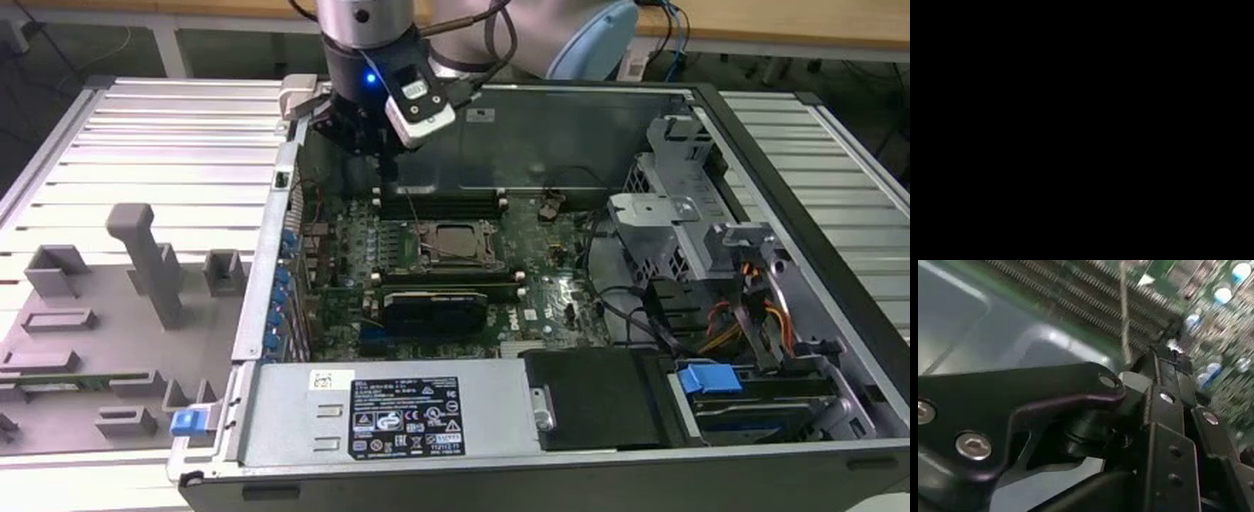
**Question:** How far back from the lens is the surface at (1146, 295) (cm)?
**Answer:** About 21.0 cm.

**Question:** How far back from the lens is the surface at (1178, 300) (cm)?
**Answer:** About 20.8 cm.

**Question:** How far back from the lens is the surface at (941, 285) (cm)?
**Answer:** About 22.1 cm.

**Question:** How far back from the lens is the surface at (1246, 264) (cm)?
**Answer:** About 18.1 cm.

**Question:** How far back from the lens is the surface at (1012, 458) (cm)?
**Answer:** About 9.6 cm.

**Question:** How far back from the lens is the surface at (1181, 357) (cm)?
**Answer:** About 15.4 cm.

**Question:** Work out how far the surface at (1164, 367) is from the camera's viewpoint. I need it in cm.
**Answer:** About 14.0 cm.

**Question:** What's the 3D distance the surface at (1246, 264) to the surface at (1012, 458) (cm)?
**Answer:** About 14.6 cm.

